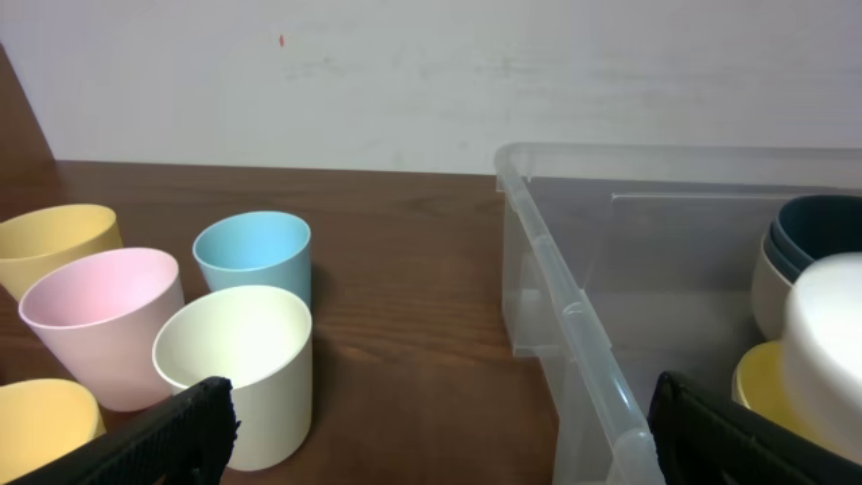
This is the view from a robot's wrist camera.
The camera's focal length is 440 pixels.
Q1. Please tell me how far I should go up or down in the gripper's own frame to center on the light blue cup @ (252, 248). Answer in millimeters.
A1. Down: 80 millimeters.

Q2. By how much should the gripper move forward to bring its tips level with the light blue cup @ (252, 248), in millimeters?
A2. Approx. 230 millimeters.

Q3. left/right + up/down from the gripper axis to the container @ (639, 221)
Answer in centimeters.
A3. Right: 16.7 centimeters and down: 6.8 centimeters.

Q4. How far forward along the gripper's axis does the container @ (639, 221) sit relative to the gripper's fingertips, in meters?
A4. Approx. 0.256 meters.

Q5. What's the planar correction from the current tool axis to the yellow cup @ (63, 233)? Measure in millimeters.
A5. Left: 280 millimeters and down: 65 millimeters.

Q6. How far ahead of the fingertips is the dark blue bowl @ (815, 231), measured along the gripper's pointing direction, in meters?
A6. Approx. 0.249 meters.

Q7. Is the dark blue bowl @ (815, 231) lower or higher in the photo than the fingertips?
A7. Higher.

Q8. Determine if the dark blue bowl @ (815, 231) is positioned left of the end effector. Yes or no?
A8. No.

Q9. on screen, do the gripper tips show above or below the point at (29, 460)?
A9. Above.

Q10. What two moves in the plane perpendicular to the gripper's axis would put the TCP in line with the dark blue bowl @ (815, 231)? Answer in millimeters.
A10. Right: 309 millimeters and down: 73 millimeters.

